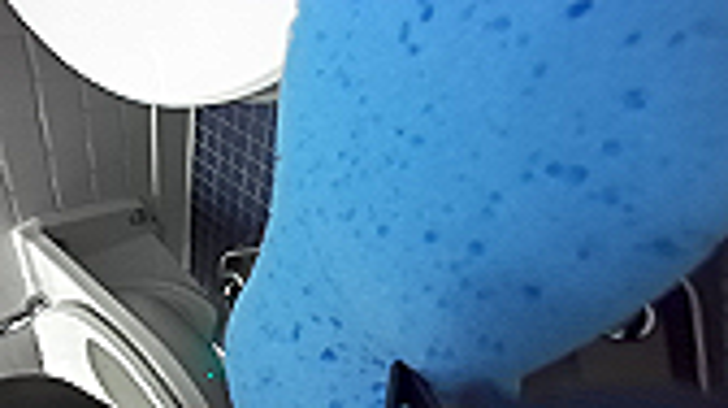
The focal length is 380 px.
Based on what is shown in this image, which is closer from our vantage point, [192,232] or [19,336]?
[19,336]

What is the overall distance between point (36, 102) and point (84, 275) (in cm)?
35.0

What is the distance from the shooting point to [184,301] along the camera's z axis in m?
0.88

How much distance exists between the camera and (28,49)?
67.9cm

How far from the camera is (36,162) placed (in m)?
0.78

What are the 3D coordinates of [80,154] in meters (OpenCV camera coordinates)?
(-0.617, -0.120, 0.848)

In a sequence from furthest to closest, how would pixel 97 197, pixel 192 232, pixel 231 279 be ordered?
pixel 192 232
pixel 97 197
pixel 231 279

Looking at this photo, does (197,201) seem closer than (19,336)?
No

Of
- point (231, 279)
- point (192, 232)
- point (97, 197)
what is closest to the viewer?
point (231, 279)

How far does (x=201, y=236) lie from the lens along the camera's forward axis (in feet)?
3.99

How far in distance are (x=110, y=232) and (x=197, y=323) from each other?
374 mm

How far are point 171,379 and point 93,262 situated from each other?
0.49 metres

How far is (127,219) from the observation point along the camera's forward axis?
3.284 feet

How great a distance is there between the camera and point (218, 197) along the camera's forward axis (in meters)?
1.09

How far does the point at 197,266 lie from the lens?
1.30 m

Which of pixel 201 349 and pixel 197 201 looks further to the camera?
pixel 197 201

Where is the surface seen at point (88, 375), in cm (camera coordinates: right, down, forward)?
(-57.9, 36.7, 82.1)

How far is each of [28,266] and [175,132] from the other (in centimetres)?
45.7

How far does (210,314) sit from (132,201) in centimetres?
39.6

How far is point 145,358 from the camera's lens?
2.168 ft

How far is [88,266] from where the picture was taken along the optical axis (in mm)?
943

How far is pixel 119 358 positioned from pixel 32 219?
1.363ft

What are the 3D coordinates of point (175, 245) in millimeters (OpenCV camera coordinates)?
(-579, 123, 1226)
